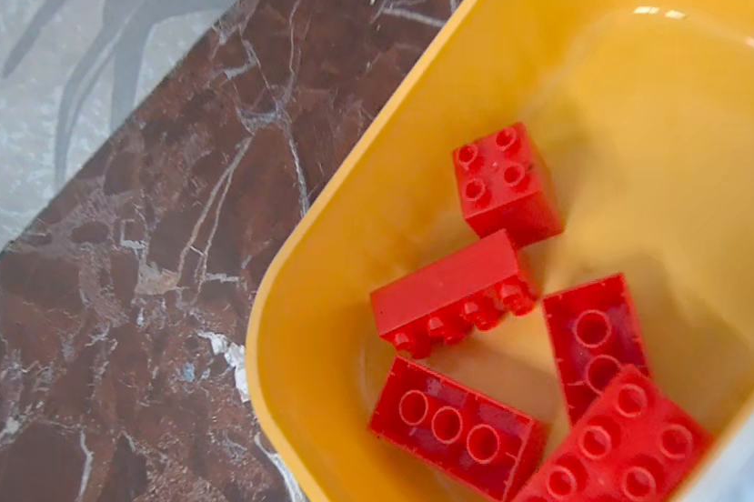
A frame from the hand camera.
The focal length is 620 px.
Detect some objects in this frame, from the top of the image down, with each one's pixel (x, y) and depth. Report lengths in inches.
- red toy brick: [504, 184], 9.3 in
- red toy brick: [467, 289], 9.5 in
- red toy brick: [594, 327], 8.8 in

